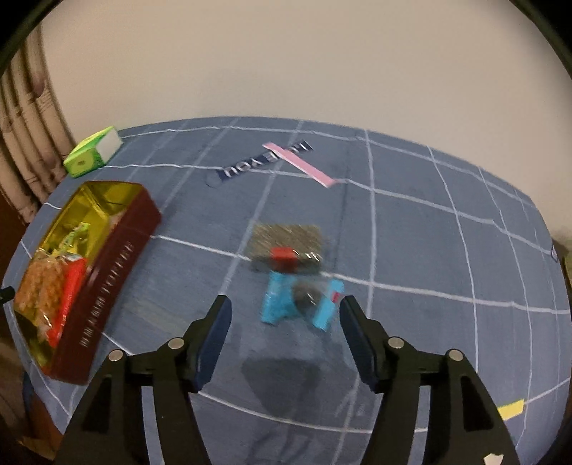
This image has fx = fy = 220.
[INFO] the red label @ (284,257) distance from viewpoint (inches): 6.8
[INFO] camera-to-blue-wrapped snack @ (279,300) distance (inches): 6.2
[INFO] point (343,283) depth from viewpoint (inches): 7.3
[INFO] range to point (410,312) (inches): 6.5
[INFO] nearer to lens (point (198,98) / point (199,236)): point (199,236)
